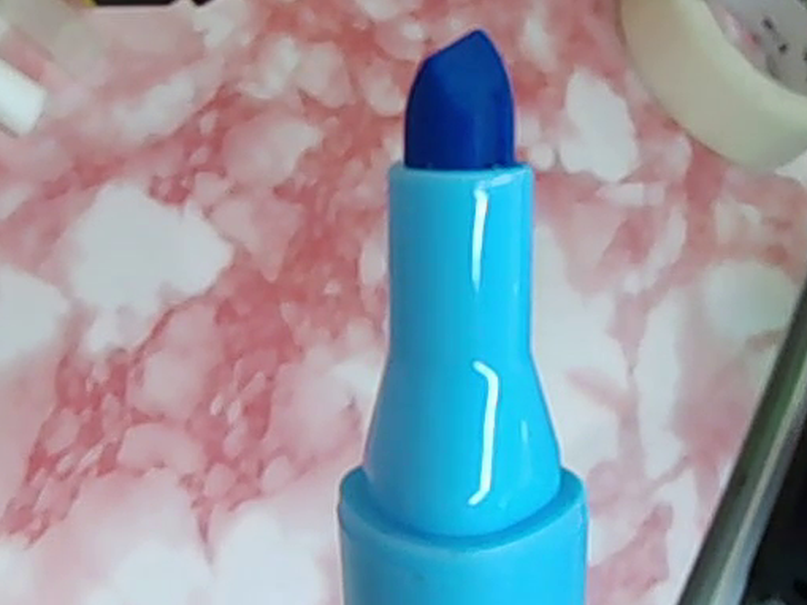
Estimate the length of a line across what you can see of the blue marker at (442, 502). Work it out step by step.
True span ≈ 1.4 cm
Opposite edges: (340, 502), (584, 502)
Apparent span = 584 - 340 = 244 px
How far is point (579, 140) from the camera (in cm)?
40.4
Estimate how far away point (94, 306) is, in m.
0.276
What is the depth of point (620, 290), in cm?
37.9
